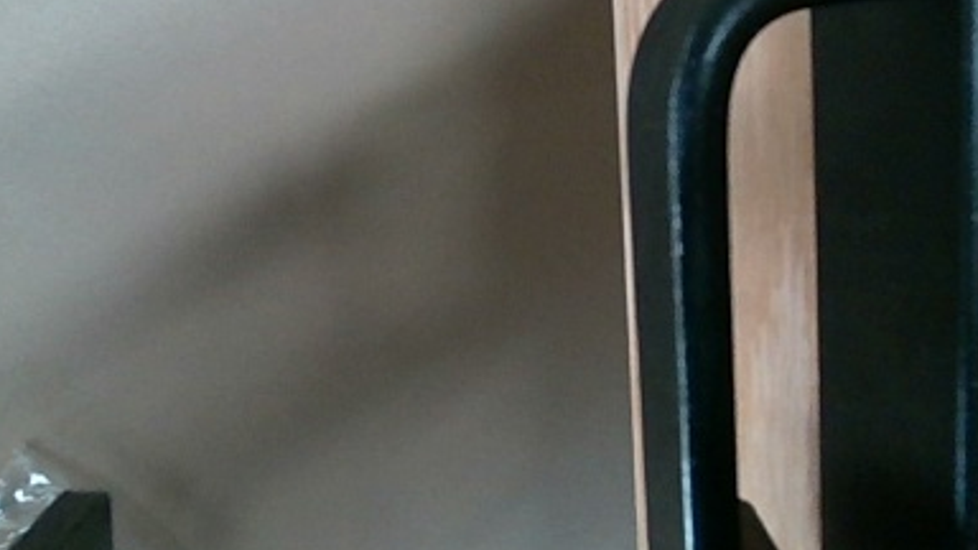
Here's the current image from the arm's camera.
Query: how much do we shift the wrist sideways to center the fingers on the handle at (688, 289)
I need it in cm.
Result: 3.4 to the right
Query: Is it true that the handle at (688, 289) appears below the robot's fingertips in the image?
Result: no
